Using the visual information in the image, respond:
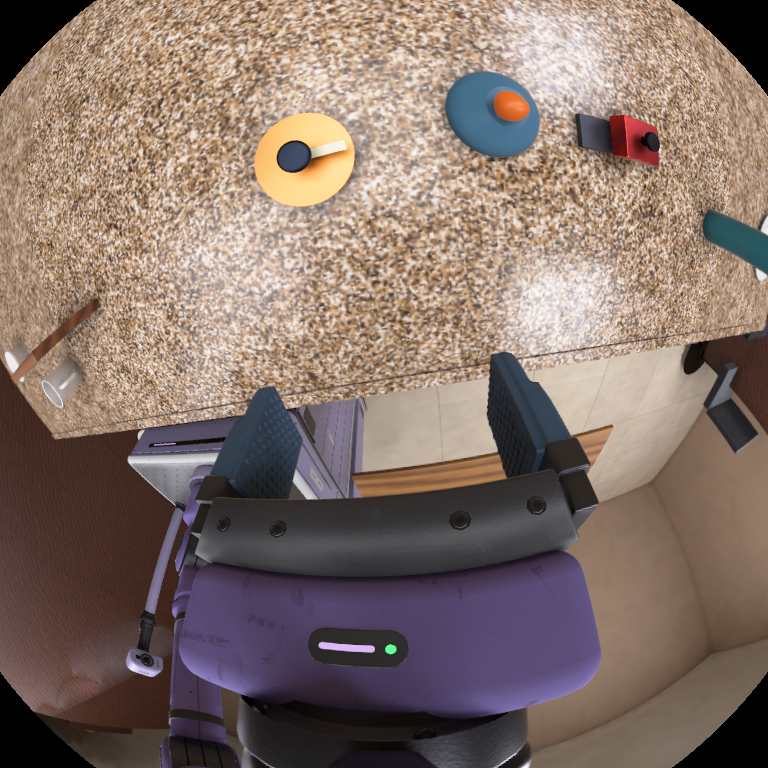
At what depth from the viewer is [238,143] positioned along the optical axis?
23.4 centimetres

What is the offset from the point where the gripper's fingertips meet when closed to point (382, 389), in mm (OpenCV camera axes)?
(-3, 1, 347)

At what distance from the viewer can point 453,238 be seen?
0.33 m

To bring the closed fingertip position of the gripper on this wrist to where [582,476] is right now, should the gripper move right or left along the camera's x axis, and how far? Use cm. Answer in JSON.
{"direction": "right", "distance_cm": 5.3}

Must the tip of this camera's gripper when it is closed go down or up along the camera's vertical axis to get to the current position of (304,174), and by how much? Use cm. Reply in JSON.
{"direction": "up", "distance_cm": 24.2}

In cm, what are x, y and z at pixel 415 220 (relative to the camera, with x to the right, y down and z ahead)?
(3.9, -20.0, 31.5)

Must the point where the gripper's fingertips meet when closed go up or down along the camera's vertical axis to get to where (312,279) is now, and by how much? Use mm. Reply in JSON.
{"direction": "up", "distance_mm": 148}

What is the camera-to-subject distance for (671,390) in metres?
1.77

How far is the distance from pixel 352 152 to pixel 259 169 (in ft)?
0.35

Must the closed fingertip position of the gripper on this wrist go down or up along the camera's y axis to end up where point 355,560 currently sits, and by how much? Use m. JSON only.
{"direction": "down", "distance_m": 0.029}

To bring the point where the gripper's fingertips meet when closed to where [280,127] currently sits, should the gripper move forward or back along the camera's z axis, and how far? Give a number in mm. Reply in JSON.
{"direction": "forward", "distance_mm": 84}

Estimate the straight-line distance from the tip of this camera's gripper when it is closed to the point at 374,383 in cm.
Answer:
33.9

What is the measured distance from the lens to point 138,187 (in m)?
0.24

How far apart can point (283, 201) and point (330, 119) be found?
0.364 ft

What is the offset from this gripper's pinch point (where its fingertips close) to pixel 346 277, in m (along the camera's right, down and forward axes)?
(-0.050, -0.149, 0.230)

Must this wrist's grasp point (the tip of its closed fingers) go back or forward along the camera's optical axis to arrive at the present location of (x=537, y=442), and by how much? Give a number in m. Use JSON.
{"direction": "back", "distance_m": 0.056}

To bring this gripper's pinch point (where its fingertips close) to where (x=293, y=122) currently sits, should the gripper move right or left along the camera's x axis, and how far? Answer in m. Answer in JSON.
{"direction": "left", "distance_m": 0.099}

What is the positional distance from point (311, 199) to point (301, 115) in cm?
10.6

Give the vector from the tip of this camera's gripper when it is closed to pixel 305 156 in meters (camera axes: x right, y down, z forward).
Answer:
(-0.077, -0.229, 0.082)

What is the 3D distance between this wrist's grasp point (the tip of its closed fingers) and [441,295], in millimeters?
291
